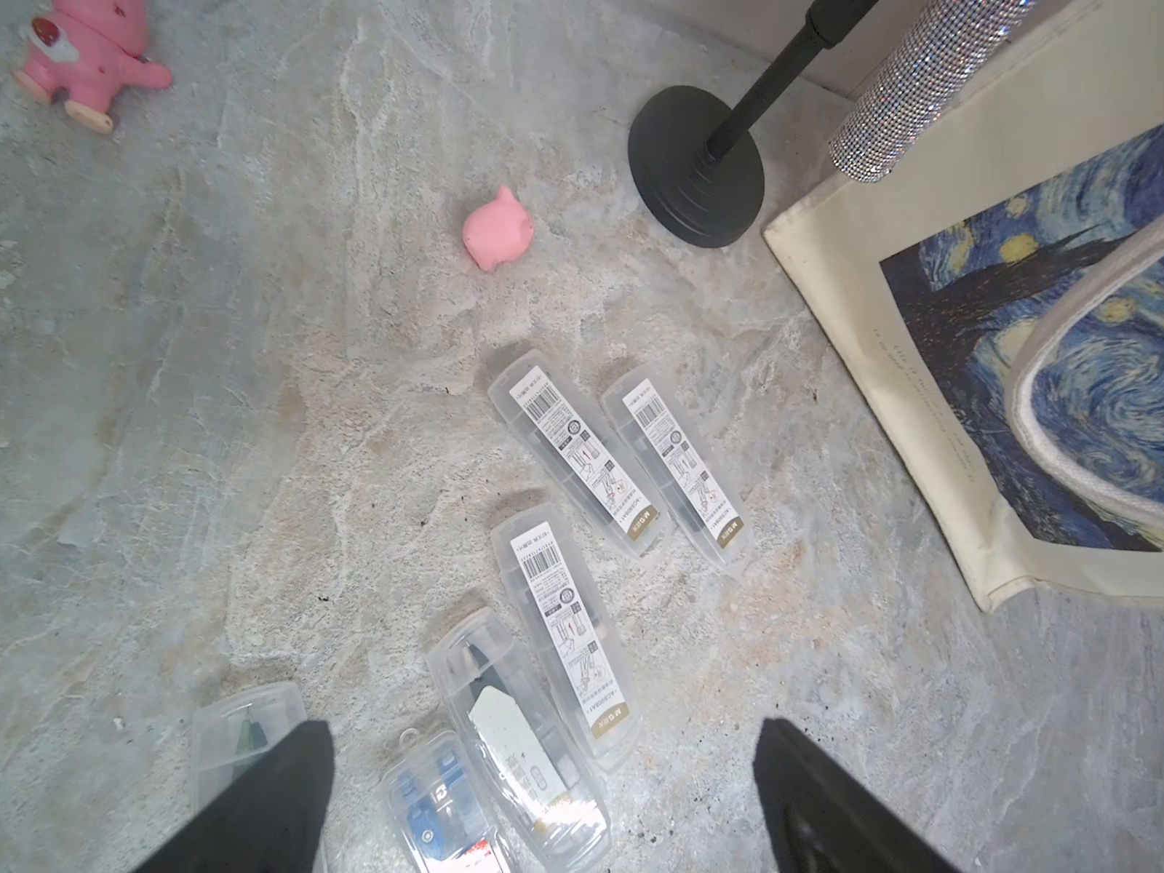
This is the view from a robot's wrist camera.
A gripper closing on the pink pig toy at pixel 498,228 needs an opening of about 4.0 centimeters.
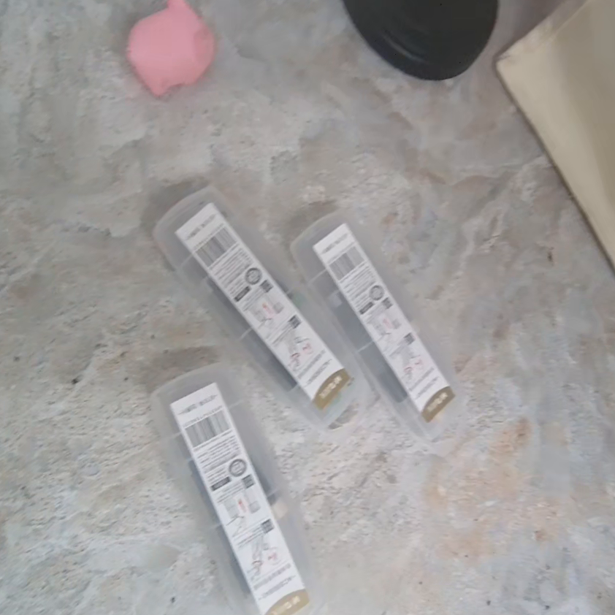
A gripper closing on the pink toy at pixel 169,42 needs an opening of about 4.0 centimeters.
